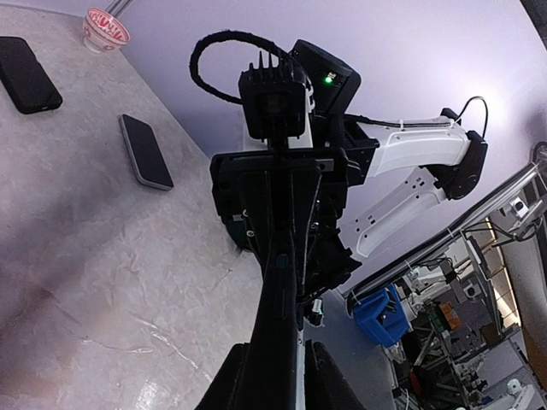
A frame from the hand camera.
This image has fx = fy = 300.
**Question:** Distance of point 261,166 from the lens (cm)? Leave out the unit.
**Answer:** 20.6

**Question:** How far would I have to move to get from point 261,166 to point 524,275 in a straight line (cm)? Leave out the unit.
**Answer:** 507.3

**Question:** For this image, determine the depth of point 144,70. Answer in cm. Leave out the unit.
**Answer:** 66.2

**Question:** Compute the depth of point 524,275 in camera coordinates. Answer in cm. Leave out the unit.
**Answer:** 338.9

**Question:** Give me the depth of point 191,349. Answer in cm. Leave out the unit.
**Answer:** 29.7

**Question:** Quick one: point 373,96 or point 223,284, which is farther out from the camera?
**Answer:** point 373,96

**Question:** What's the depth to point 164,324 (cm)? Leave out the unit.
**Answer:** 28.8

